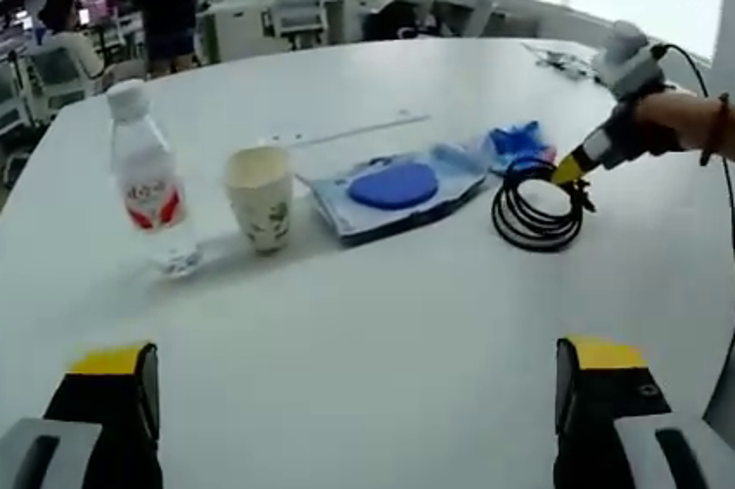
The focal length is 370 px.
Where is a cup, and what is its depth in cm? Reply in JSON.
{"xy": [258, 171], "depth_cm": 34.5}
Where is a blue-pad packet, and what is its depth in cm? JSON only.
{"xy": [357, 223], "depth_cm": 36.0}
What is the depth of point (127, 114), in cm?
22.8
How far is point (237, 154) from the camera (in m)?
0.33
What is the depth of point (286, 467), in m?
0.18
